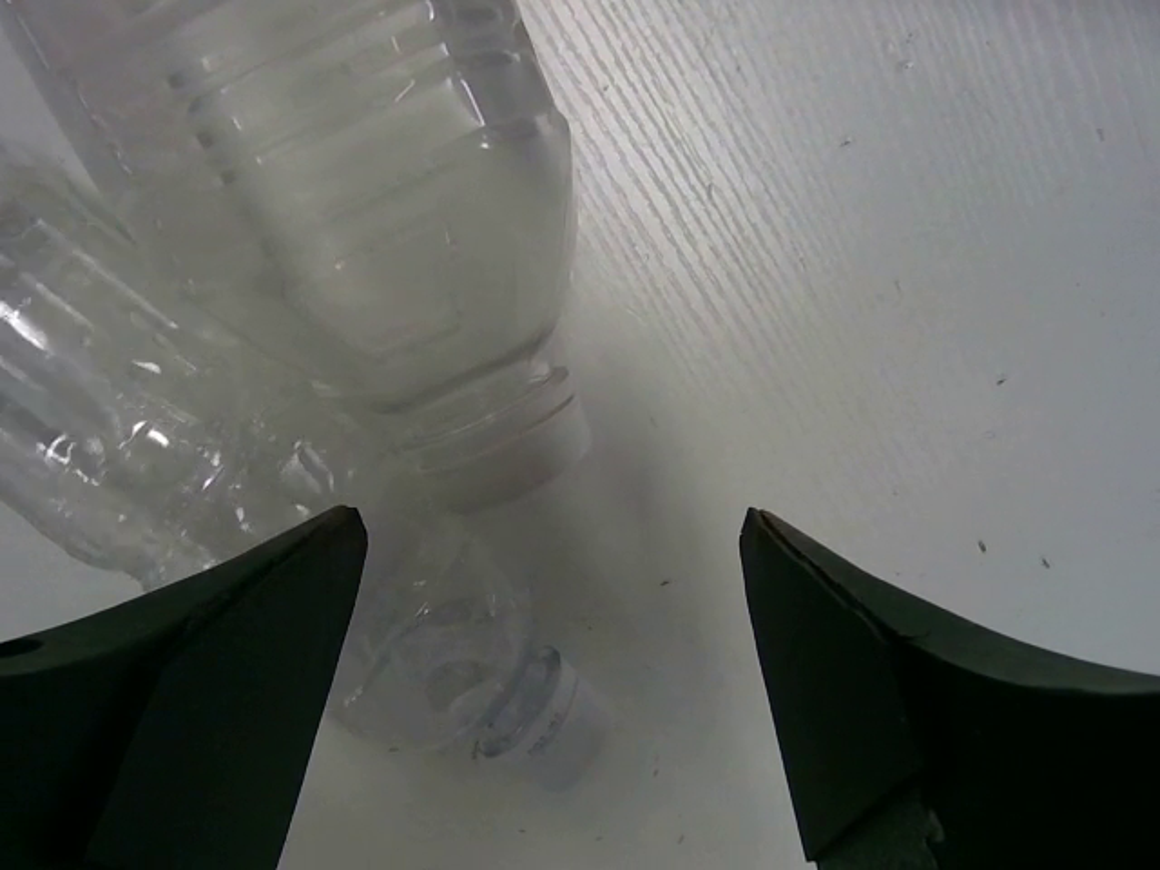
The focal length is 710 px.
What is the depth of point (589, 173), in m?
0.186
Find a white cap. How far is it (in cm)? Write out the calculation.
Position in the image: (557, 747)
Opposite edges: (538, 714), (597, 753)
Span in pixels = √((597 - 538)² + (753 - 714)²) = 71 px
True span ≈ 2.4 cm
Depth = focal length · true span / span in pixels = 710 · 2.4 / 71 = 24.0 cm
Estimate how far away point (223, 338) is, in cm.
19.4
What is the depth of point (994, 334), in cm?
20.0
